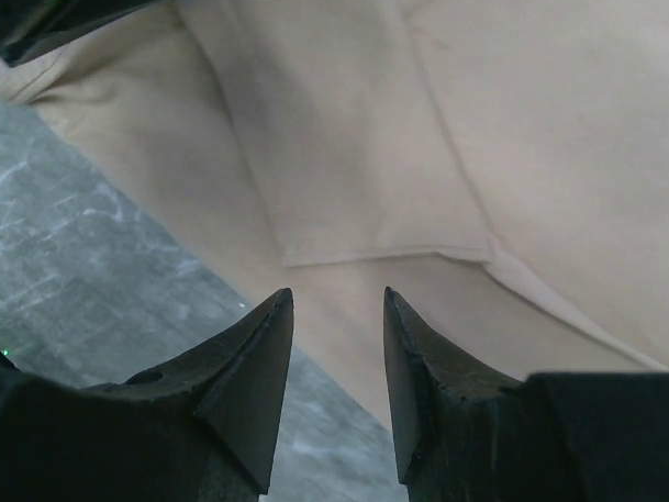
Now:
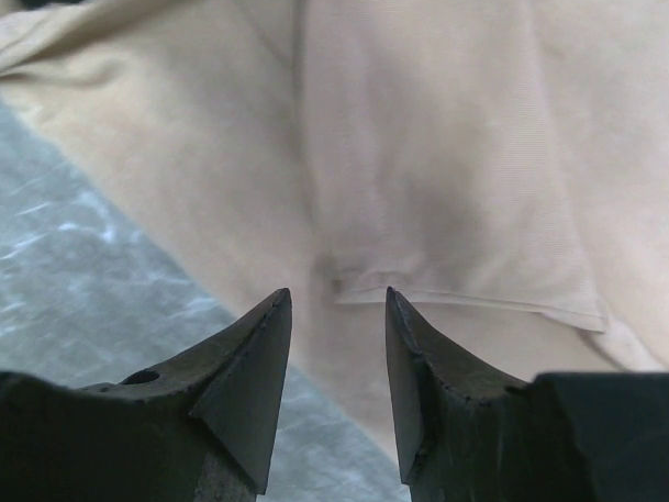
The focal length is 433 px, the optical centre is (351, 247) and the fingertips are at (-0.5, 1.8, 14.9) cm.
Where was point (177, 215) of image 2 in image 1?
[166, 196]
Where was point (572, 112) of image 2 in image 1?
[461, 90]
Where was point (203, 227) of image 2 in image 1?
[185, 204]
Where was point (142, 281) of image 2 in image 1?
[144, 251]
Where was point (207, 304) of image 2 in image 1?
[192, 266]
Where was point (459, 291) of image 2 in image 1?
[374, 247]
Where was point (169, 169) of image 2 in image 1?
[158, 161]
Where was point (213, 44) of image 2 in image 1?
[184, 64]
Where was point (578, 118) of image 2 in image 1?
[465, 94]
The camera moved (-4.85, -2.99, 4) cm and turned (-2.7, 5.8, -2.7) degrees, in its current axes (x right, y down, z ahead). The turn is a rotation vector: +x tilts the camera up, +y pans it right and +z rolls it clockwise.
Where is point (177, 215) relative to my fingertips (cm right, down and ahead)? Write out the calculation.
Same point in image 1: (166, 196)
Lens distortion: small
Corrected for the turn = (166, 196) rotated by (2.7, -5.8, 2.7) degrees = (113, 162)
Parallax in x = 113 - 177 = -64 px
Pixels from centre = 113 - 351 = -238 px
Depth = (focal length * move right - pixels from centre * move ahead) / parallax = (433 * (-4.85) - (-238) * 4) / (-64) = (-2100.05 - (-952)) / (-64) = -1148.05 / (-64) = 17.9 cm
Right of the camera = (x - centre x) * depth / focal length = (177 - 351) * 17.9 / 433 = -7.2 cm
Down from the camera = (y - centre y) * depth / focal length = (215 - 247) * 17.9 / 433 = -1.3 cm
Offset = (right, down, depth) - fingertips = (-7.2, -1.3, 17.9) - (-0.5, 1.8, 14.9) = (-6.7, -3.1, 3.0) cm
Between the fingers? no
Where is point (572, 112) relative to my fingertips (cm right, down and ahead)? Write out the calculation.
Same point in image 1: (461, 90)
Lens distortion: small
Corrected for the turn = (461, 90) rotated by (2.7, -5.8, 2.7) degrees = (425, 74)
Parallax in x = 425 - 572 = -147 px
Pixels from centre = 425 - 351 = 74 px
Depth = (focal length * move right - pixels from centre * move ahead) / parallax = (433 * (-4.85) - 74 * 4) / (-147) = (-2100.05 - 296) / (-147) = -2396.05 / (-147) = 16.3 cm
Right of the camera = (x - centre x) * depth / focal length = (572 - 351) * 16.3 / 433 = 8.3 cm
Down from the camera = (y - centre y) * depth / focal length = (112 - 247) * 16.3 / 433 = -5.1 cm
Offset = (right, down, depth) - fingertips = (8.3, -5.1, 16.3) - (-0.5, 1.8, 14.9) = (8.8, -6.9, 1.4) cm
Between the fingers? no
